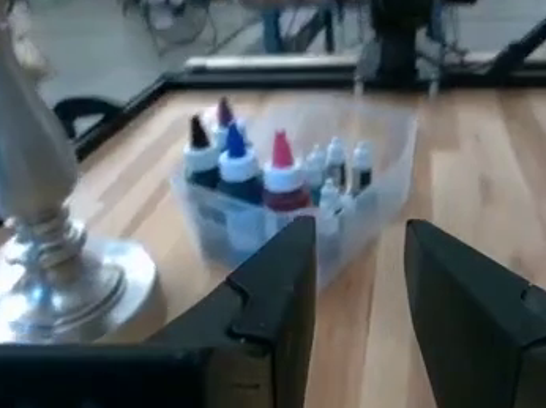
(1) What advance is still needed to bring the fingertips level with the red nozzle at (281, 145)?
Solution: About 24.2 cm.
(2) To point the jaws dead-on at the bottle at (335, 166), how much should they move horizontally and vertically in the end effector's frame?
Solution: Go 0.1 cm right and 12.3 cm down.
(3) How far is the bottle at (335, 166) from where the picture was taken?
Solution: 49.7 cm.
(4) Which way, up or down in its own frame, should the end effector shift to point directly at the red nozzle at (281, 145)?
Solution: Move the gripper down.
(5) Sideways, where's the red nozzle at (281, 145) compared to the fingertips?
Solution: It's 4.0 cm left.
